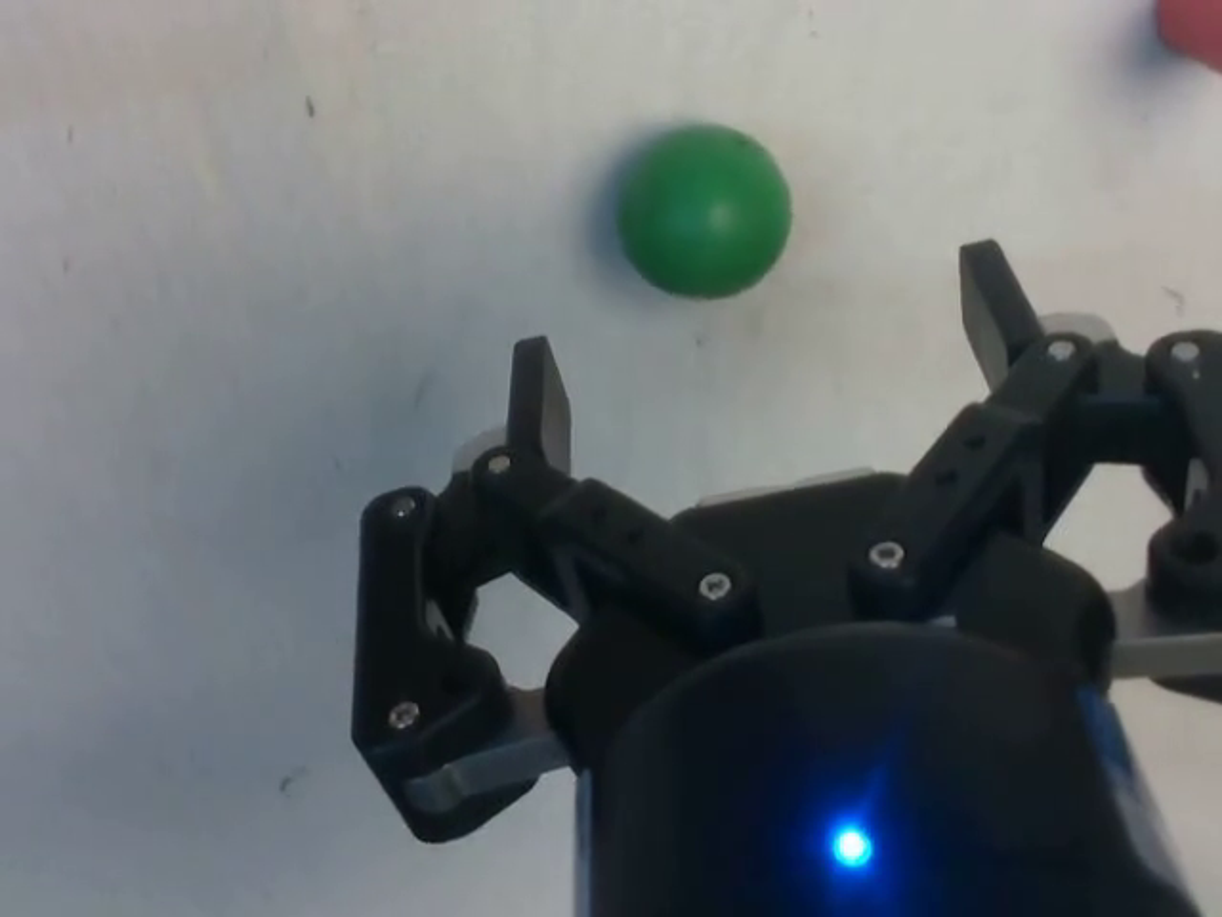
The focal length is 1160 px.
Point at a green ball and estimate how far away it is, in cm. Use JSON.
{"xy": [707, 191], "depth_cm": 27.5}
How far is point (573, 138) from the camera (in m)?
0.300
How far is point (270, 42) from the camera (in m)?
0.276
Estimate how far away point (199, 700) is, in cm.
40.0
